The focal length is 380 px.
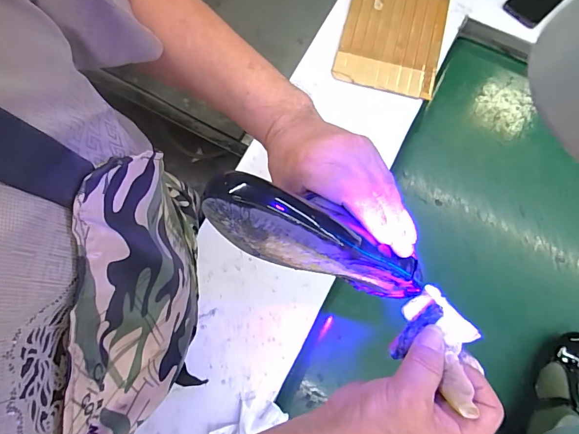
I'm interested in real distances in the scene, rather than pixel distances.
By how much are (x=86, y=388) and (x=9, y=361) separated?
0.061m

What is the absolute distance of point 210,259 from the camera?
2.125 ft

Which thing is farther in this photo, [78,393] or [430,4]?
[430,4]

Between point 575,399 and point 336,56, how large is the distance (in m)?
0.698

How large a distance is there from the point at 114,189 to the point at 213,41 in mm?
194

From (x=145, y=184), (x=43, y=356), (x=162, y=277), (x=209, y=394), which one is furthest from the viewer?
(x=209, y=394)

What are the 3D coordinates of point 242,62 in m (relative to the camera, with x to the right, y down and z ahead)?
(-0.044, -0.144, 0.348)

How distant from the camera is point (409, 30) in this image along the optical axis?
31.13 inches

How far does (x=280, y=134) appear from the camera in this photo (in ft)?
1.127

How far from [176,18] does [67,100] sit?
0.174m

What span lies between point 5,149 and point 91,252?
0.073 metres

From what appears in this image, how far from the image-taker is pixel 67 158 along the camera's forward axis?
0.621ft

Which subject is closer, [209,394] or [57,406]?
[57,406]

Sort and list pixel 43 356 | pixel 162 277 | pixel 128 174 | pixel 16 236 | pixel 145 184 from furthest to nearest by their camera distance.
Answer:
pixel 162 277, pixel 145 184, pixel 128 174, pixel 43 356, pixel 16 236

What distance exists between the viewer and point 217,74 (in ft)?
1.155

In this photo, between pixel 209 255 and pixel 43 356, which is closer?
pixel 43 356

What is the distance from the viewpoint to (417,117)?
0.773 m

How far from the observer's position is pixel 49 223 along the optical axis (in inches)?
7.26

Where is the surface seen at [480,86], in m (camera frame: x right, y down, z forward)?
(0.396, -0.273, 0.822)

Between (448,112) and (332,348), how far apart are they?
52.8cm

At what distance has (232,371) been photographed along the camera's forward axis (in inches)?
24.47

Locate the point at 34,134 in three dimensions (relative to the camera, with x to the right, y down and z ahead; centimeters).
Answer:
(-12.2, -3.9, 17.2)

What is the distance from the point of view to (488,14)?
0.817 meters
